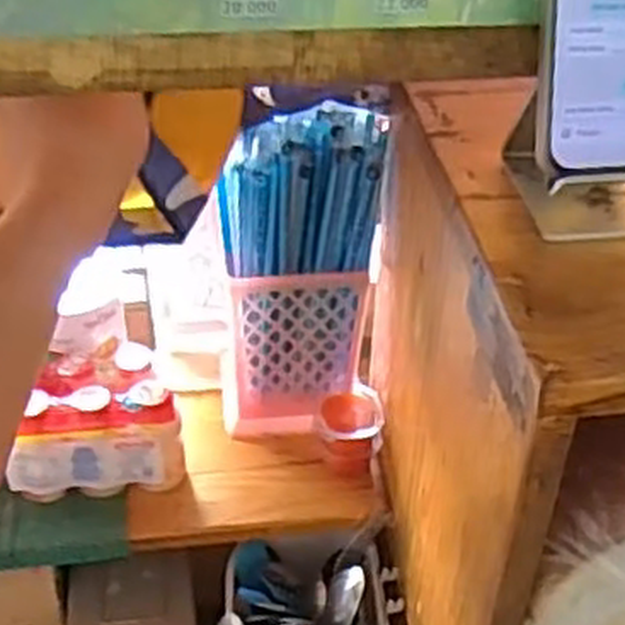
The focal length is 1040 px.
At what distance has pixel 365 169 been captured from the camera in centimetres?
64.1

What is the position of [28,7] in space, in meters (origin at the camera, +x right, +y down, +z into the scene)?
(-0.112, -0.119, 0.424)

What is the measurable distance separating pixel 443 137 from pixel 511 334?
6.32 inches

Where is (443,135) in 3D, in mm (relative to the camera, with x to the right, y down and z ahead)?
(69, -91, 548)

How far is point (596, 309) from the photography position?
1.391 ft

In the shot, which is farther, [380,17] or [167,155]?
[167,155]

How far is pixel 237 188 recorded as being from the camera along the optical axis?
2.098 ft

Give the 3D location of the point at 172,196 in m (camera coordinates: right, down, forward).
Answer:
(-0.080, -0.066, 0.610)

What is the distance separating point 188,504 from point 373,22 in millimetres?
379

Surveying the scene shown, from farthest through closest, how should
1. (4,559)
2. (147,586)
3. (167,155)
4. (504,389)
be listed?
(147,586)
(4,559)
(167,155)
(504,389)

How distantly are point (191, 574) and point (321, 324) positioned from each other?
21.2 centimetres

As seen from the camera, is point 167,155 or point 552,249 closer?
point 552,249

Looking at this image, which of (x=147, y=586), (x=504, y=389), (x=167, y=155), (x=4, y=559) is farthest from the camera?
(x=147, y=586)

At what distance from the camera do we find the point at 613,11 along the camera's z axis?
43.1 centimetres

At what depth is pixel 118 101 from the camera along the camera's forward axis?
1.614 ft

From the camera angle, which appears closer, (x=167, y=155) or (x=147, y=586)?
(x=167, y=155)

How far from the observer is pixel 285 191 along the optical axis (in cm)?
64.5

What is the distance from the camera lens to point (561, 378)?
39.2 cm

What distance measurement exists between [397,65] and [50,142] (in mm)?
154

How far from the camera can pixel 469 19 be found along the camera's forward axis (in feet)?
1.474

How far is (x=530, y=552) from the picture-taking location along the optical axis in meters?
0.450

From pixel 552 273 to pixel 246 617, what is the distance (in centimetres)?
34.6
